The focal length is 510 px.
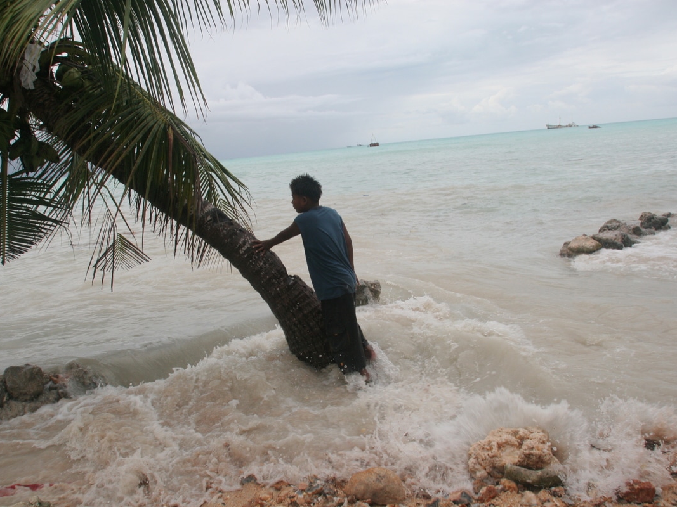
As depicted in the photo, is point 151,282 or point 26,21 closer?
point 26,21

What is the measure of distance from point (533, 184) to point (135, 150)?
20482 millimetres

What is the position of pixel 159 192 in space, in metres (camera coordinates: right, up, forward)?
(-1.43, 0.49, 4.04)

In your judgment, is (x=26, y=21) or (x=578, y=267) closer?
(x=26, y=21)

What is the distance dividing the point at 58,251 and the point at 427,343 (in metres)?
10.3

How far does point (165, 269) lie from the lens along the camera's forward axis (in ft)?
31.9

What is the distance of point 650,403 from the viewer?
3.97m

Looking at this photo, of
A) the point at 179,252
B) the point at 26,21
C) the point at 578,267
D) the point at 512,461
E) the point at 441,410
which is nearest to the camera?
the point at 26,21

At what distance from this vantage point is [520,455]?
313 centimetres

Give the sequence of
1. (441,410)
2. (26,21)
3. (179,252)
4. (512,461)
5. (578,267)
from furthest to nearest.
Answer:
(179,252) > (578,267) > (441,410) > (512,461) > (26,21)

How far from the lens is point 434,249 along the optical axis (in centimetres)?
1074

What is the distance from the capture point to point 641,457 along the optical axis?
3195 mm

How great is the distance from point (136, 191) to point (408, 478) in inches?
113

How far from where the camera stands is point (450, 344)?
5.29 meters

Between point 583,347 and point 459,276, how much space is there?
3272 mm

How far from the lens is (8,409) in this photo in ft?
14.4

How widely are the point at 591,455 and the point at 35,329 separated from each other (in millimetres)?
6794

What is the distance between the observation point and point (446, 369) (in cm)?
485

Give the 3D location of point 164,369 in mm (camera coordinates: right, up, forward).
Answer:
(-1900, -1261, 5506)

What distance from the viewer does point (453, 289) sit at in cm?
759

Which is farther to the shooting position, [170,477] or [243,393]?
[243,393]

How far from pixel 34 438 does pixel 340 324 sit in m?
2.62

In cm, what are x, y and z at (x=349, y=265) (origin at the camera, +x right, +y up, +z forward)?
(10, -11, 453)
